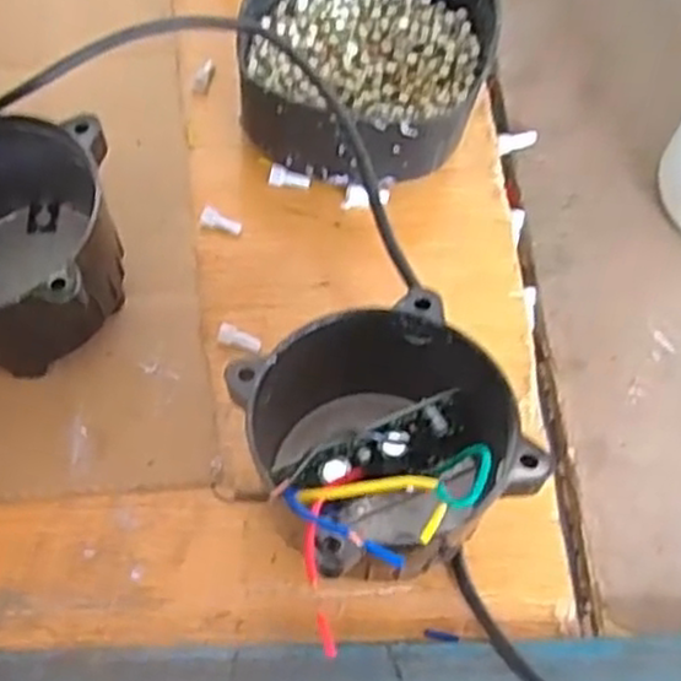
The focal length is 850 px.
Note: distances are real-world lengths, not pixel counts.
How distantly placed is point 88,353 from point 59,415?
0.032 metres

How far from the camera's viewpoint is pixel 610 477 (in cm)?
38.6

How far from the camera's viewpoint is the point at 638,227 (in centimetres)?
44.6

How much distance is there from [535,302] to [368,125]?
0.116 meters

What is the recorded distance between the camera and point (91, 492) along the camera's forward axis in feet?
1.145

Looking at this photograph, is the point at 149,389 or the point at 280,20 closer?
the point at 149,389

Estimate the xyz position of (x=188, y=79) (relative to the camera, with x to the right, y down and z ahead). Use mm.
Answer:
(-84, -141, 471)

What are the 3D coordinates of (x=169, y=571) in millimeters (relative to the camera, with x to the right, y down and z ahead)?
(-71, 96, 340)

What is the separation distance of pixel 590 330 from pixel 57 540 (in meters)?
0.262

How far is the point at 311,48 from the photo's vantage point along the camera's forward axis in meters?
0.447

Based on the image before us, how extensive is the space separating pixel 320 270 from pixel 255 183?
60 mm

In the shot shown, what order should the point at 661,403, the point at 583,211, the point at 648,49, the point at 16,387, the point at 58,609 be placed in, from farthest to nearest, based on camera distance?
the point at 648,49 → the point at 583,211 → the point at 661,403 → the point at 16,387 → the point at 58,609

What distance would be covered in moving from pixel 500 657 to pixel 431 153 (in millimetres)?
227

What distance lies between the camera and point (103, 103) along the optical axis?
1.462 feet

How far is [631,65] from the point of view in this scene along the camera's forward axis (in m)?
0.494

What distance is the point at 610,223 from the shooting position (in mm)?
447

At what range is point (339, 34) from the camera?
454 mm

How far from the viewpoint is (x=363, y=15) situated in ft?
1.519

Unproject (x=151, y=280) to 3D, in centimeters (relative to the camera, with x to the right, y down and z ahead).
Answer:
(-9.0, -2.8, 39.9)

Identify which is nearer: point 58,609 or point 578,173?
point 58,609

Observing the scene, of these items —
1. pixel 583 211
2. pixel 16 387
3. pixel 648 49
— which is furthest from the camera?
pixel 648 49

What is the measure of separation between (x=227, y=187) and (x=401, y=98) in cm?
9.6

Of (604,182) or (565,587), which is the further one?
(604,182)
